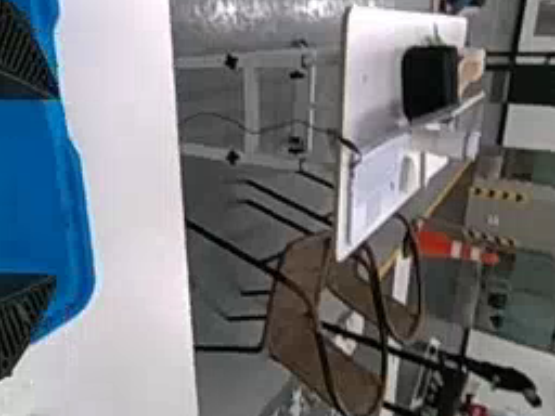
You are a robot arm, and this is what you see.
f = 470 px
- I want to know how far point (285, 118) is from the camera. (Unit: m) Answer in a sentence.
- The camera's distance to point (285, 118) comes out to 2.26 m.
- How far back from the lens is point (311, 37)? (Unit: m) Answer in a sentence.
- Measured from the camera, point (311, 37) is 2.41 m away.
- How far does the camera sit from point (517, 146)? (Unit: m) Answer in a sentence.
- In this image, the depth of point (517, 146) is roughly 9.44 m.
- Let me know the depth of point (423, 399). (Unit: m) Answer in a sentence.
- In camera coordinates, point (423, 399) has a depth of 6.88 m.
- Out of point (536, 107) and point (239, 365), which one is the farther away? Answer in a sentence.
- Comparing how far point (536, 107) and point (239, 365) are from the camera, the farther is point (536, 107).
- Depth estimate for point (76, 100), please. (Unit: m) Answer in a sentence.
- The camera is separated from point (76, 100) by 0.38 m.
- how far point (311, 37) from point (285, 118)
(Unit: m) Answer in a sentence.
- Going straight from point (311, 37) to point (285, 118) covers 0.48 m.
